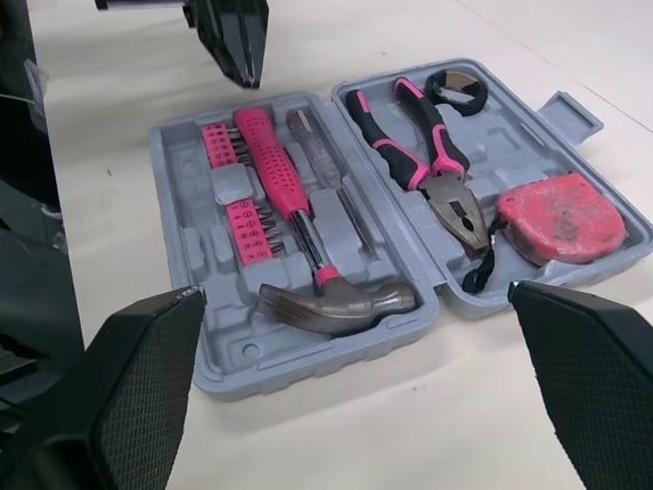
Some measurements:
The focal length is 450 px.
Figure out whether the hammer at <335, 301> or the pliers at <426, 168> is nearer the camera.
A) the hammer
B) the pliers
A) the hammer
Given pixel <502, 268> and pixel <345, 122>, return the one farther from the camera.
A) pixel <502, 268>
B) pixel <345, 122>
B) pixel <345, 122>
How far from the camera would you say pixel <335, 65> is?
A) 249 millimeters
B) 388 millimeters
B) 388 millimeters
Tell me the distance from the viewpoint to pixel <268, 312>.
A) 214 millimeters
B) 402 millimeters
A) 214 millimeters
